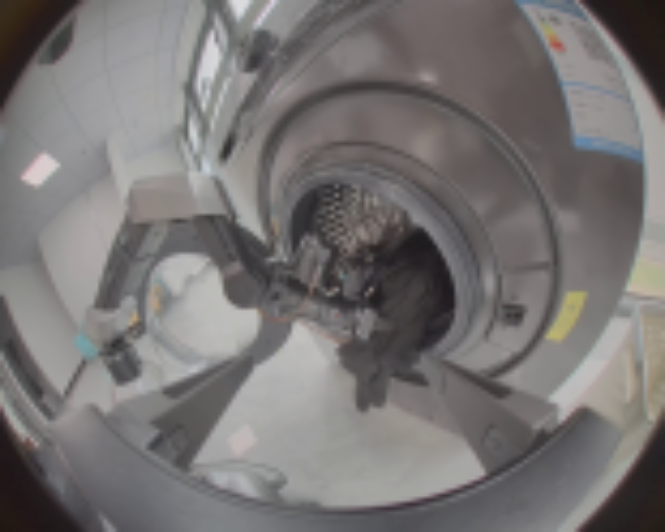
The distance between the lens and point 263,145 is 21.0 centimeters.
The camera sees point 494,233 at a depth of 10.2 centimeters.
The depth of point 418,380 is 27.7 centimeters.
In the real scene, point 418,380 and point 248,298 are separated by 32.0 centimeters, point to point.
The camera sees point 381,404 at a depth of 25.5 centimeters.
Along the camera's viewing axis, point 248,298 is 21.7 centimeters out.
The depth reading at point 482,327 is 14.2 centimeters.
